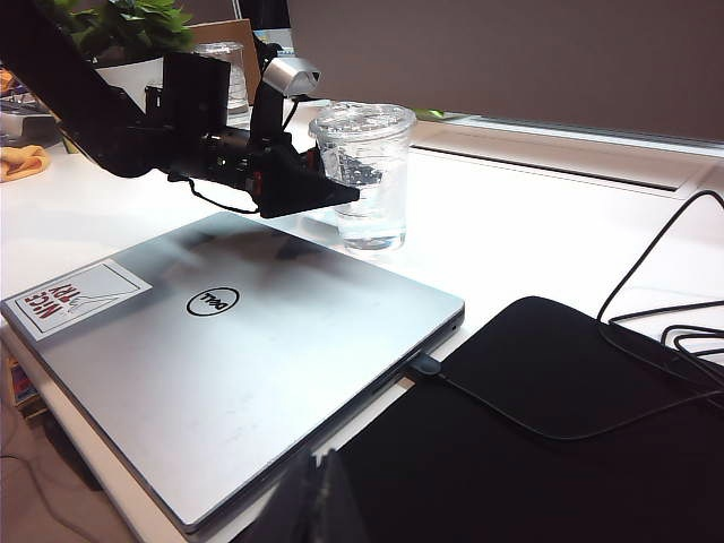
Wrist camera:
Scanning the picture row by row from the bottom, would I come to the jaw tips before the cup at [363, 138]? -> Yes.
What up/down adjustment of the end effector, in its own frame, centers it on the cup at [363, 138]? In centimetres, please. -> Go 4.4 cm down.
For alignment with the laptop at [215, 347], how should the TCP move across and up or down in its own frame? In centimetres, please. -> Shift 9.9 cm left and 14.6 cm down.
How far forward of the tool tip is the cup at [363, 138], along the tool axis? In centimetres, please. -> About 34.3 cm.
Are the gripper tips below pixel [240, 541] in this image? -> No.
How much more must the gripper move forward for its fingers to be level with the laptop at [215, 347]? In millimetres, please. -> 206 mm in the pointing direction.
